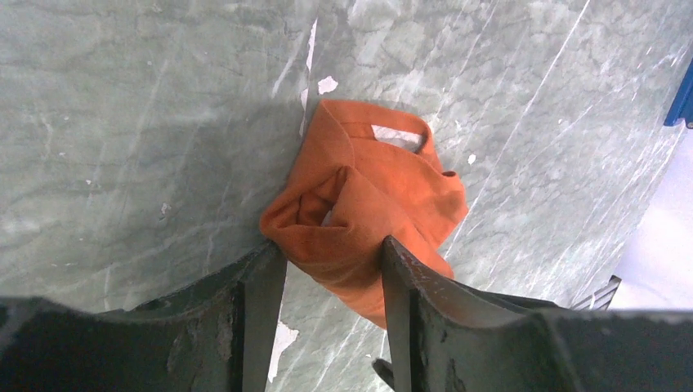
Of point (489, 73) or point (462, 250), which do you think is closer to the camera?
point (489, 73)

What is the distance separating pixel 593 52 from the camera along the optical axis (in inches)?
9.62

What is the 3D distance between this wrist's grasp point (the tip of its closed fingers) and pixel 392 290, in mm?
45

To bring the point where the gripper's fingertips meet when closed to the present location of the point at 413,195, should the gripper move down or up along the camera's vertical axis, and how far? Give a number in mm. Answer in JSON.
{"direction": "up", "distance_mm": 19}

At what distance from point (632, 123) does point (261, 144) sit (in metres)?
0.38

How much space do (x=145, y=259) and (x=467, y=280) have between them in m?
0.22

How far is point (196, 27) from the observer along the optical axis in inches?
4.08

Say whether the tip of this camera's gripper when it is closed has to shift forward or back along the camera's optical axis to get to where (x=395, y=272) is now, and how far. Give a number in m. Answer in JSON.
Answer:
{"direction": "back", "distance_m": 0.044}

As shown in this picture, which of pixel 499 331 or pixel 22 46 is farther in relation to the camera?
pixel 22 46

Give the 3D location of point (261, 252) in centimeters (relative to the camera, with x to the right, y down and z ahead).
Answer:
(-2.8, 1.8, 11.7)

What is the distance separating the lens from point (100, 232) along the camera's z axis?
0.11 m

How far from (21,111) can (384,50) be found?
120mm

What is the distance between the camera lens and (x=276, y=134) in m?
0.13

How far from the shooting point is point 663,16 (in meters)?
0.28

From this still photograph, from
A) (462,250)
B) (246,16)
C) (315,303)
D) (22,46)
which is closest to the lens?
(22,46)

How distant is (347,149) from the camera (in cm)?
13.5

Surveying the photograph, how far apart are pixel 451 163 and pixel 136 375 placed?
0.593ft

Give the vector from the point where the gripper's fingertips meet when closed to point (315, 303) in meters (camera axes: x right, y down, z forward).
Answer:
(-0.010, 0.036, 0.031)

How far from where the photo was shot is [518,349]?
0.126ft

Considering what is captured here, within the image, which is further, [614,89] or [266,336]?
[614,89]

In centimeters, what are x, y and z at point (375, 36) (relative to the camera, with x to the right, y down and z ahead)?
(1.2, -6.4, 14.0)

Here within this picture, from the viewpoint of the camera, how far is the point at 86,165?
0.10 metres

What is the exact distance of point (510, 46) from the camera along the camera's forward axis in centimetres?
18.9

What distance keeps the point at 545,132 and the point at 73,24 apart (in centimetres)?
26.5

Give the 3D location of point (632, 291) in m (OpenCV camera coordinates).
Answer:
(0.490, 0.158, 0.594)

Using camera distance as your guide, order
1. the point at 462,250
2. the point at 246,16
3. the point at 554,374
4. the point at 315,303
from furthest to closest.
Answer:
the point at 462,250 → the point at 315,303 → the point at 246,16 → the point at 554,374

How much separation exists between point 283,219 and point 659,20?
0.35 metres
